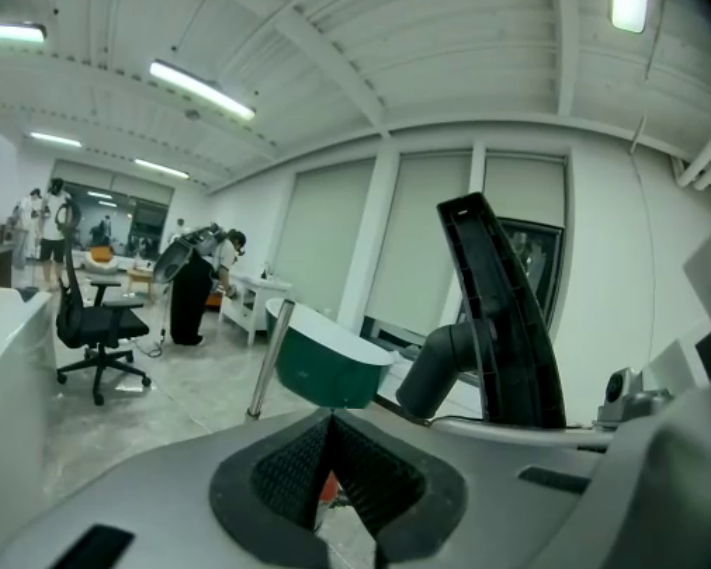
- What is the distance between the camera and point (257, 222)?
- Approx. 324.9cm.
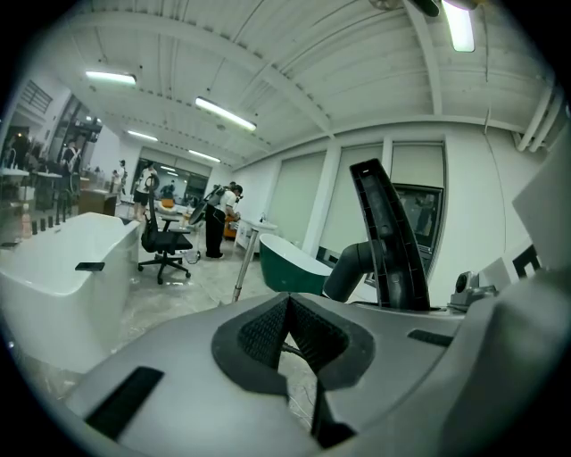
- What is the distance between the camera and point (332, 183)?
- Approx. 217.8cm.
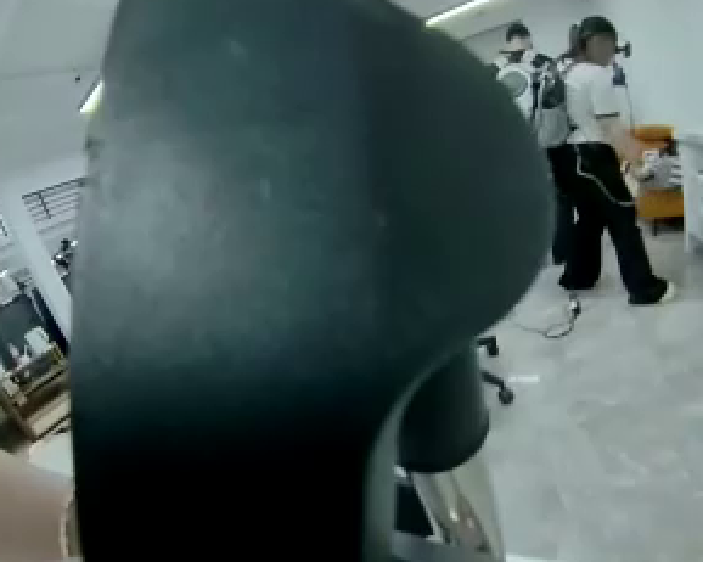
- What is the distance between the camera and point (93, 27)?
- Approx. 214.7cm.
